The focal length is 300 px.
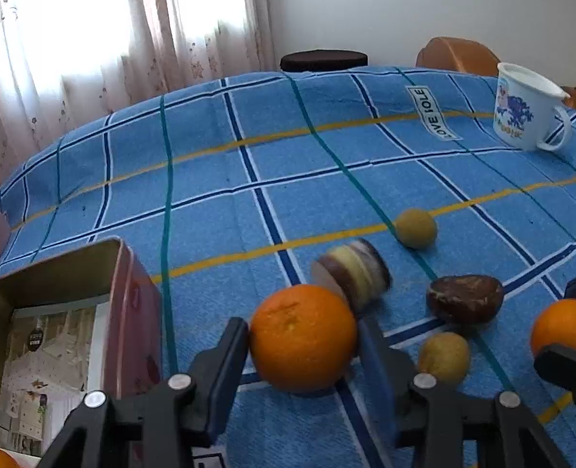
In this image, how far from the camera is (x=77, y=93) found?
81.4 cm

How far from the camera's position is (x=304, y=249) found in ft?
0.600

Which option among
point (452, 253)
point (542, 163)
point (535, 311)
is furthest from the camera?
point (542, 163)

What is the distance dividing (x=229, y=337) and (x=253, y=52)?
217.0 centimetres

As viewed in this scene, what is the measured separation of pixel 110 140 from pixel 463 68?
126.6 centimetres

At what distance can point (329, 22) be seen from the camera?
188.5 centimetres

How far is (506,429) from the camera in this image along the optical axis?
4.5cm

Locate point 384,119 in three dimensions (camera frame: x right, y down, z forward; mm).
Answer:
(109, -134, 310)

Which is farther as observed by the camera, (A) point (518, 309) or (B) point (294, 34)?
(B) point (294, 34)

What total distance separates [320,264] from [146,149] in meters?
0.258

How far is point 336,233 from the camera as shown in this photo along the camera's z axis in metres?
0.192

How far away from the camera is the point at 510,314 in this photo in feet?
0.423

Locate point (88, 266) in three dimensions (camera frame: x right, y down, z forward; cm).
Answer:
(-12.2, 1.8, 14.9)

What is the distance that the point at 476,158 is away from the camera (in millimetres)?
256

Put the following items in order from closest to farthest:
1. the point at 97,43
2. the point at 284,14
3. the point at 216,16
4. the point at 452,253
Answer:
the point at 452,253
the point at 97,43
the point at 216,16
the point at 284,14

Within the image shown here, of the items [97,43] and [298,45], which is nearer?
[97,43]

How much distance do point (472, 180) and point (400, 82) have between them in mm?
171

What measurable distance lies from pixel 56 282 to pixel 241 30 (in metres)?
2.065

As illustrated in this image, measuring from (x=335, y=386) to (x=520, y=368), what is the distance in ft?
0.328

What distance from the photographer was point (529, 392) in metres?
0.094

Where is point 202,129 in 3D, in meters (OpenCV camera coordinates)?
(-0.094, -0.115, 0.300)

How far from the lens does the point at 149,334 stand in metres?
0.134

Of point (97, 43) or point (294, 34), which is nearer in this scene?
point (97, 43)
